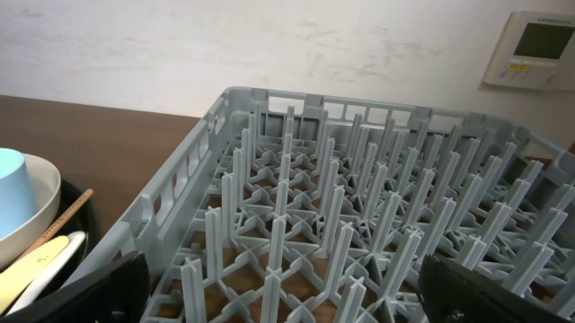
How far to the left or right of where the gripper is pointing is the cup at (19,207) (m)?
left: 0.247

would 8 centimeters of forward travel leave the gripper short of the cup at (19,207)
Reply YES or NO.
YES.

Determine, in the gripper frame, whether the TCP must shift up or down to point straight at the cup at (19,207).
down

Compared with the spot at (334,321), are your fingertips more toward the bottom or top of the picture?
Top.

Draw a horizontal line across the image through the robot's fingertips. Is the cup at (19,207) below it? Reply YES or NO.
NO.

